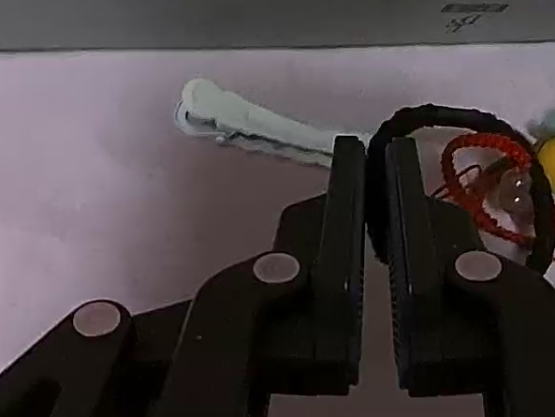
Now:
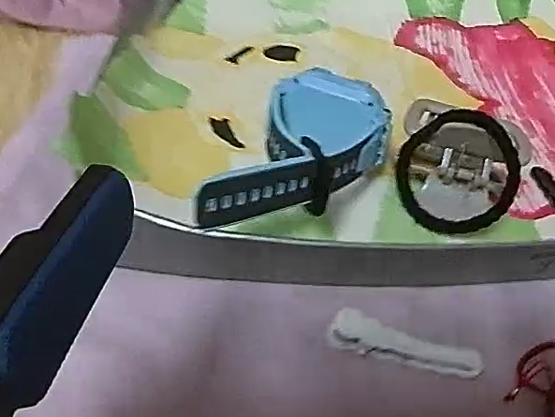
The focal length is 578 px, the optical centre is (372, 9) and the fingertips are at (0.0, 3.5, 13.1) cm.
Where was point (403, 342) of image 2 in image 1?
[275, 125]
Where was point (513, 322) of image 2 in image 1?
[420, 97]
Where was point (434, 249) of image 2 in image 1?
out of view
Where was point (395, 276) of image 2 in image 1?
[268, 35]
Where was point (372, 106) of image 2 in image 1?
out of view
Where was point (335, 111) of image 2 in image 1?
out of view
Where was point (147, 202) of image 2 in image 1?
out of view
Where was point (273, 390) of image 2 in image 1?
[104, 194]
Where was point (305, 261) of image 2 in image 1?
[153, 14]
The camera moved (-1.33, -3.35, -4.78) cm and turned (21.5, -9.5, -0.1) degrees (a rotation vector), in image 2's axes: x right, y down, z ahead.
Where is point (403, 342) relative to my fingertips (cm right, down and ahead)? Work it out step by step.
Same point in image 1: (275, 125)
Lens distortion: too large to triangulate
Depth by eye ≈ 18.2 cm
Right of the camera ≈ 1.1 cm
Down from the camera ≈ 11.9 cm
Offset = (right, down, depth) - fingertips = (1.1, 11.9, 18.2) - (0.0, 3.5, 13.1) = (1.1, 8.4, 5.1) cm
Between the fingers? no
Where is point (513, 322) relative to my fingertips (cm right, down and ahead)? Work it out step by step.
Same point in image 1: (420, 97)
Lens distortion: too large to triangulate
Depth by eye ≈ 20.0 cm
Right of the camera ≈ 5.6 cm
Down from the camera ≈ 12.4 cm
Offset = (right, down, depth) - fingertips = (5.6, 12.4, 20.0) - (0.0, 3.5, 13.1) = (5.6, 8.9, 6.9) cm
Between the fingers? no
